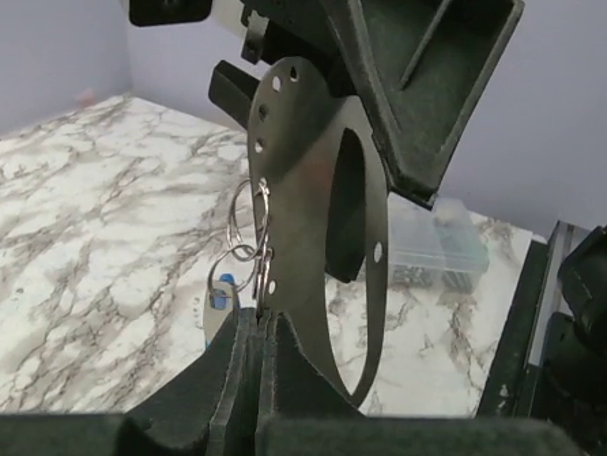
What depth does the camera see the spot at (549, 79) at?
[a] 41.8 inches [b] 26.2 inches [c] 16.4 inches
b
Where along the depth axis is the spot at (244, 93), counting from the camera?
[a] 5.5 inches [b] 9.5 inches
b
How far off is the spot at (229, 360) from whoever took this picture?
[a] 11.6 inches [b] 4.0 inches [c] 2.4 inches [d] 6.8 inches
b
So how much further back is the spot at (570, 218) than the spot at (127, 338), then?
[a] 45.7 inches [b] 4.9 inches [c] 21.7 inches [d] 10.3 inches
d
